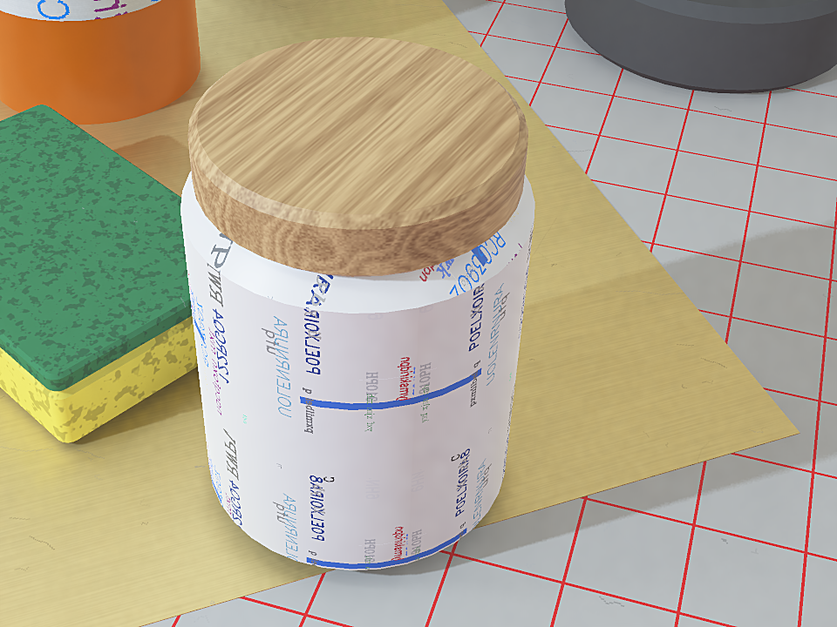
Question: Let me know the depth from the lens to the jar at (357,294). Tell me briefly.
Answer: Approximately 24.6 cm.

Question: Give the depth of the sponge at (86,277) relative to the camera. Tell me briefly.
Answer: Maybe 34.4 cm.

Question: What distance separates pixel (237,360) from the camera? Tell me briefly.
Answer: I'd estimate 26.7 cm.

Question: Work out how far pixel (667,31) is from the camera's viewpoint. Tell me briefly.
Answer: That's 46.1 cm.

